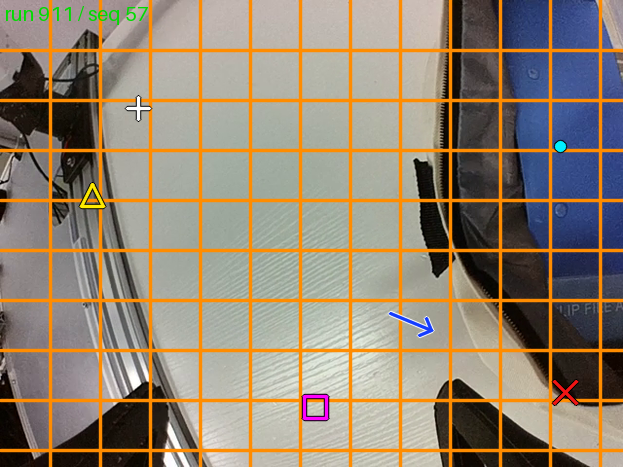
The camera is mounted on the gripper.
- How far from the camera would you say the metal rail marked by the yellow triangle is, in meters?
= 0.357
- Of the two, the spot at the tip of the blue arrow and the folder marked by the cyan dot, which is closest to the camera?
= folder marked by the cyan dot
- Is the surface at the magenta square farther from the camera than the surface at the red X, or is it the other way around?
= surface at the magenta square
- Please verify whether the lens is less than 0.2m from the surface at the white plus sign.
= No.
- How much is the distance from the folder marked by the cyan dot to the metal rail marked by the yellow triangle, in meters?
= 0.458
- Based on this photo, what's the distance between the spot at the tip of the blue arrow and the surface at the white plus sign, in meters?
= 0.390
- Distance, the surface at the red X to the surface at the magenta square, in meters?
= 0.169
